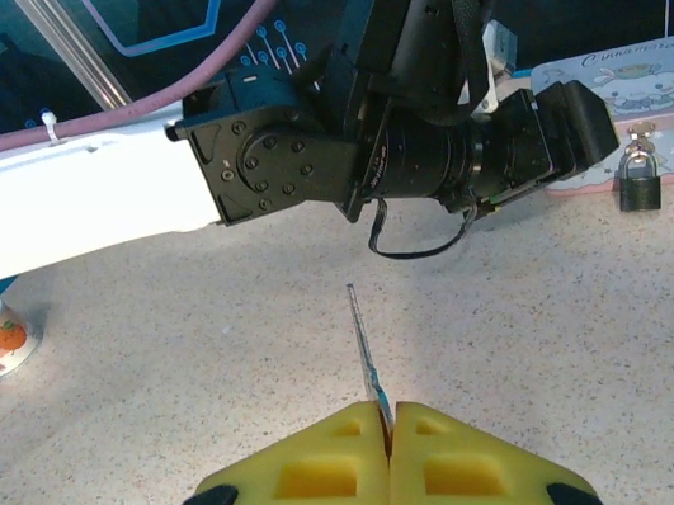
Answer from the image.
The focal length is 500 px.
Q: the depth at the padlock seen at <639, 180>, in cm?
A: 41.9
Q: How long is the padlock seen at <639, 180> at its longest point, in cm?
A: 5.5
